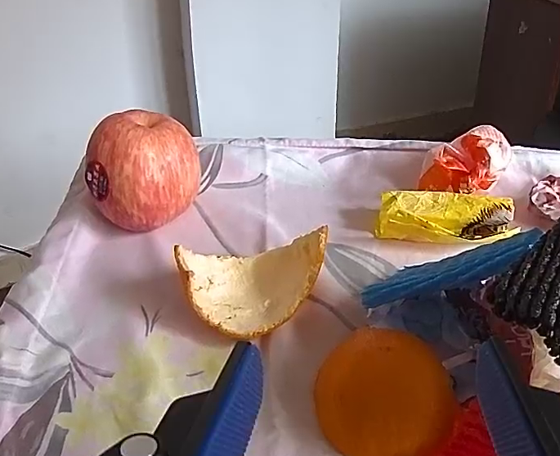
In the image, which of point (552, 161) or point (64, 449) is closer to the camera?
point (64, 449)

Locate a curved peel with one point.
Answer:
(254, 287)

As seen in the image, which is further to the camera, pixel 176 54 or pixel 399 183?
pixel 176 54

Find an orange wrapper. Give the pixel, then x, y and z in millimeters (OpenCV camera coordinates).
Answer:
(467, 160), at (127, -46, 326)

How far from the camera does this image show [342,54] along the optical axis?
117.9 cm

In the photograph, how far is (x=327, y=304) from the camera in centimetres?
28.6

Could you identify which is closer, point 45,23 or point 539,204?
point 539,204

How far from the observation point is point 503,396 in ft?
0.306

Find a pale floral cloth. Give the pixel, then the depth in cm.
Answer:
[115, 365], 25.7 cm

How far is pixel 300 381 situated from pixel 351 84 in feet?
3.623

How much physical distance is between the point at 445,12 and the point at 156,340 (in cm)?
123.1

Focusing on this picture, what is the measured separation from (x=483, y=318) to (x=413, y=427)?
64 mm

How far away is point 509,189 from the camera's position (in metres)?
0.362

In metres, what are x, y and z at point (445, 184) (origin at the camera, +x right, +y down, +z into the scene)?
(0.116, -0.031, 0.341)

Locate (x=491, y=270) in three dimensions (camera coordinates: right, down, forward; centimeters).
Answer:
(9.7, 2.0, 21.7)

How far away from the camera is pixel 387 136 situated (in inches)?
52.34

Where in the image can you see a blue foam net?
(450, 277)

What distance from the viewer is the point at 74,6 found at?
0.773m

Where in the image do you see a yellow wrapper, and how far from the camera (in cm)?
(442, 215), 31.4 cm

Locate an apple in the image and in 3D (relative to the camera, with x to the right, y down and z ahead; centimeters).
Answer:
(144, 170), at (-8.7, -3.6, 31.3)

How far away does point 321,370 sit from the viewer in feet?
0.777

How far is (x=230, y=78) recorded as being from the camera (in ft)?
2.817

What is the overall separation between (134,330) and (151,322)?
0.011 m
